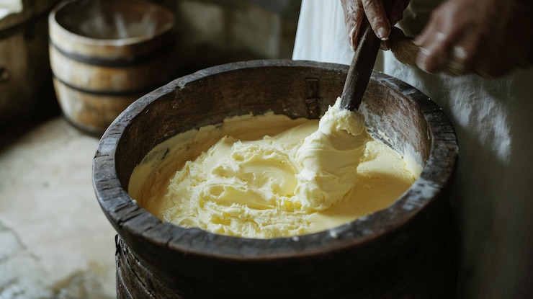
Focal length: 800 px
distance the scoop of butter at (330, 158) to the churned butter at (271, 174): 10.8 centimeters
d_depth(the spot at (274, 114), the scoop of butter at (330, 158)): 19.8 centimeters
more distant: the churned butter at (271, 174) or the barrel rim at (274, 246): The churned butter
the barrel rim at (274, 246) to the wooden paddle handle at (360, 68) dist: 34.0 centimeters
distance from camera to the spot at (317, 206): 111.2 centimeters
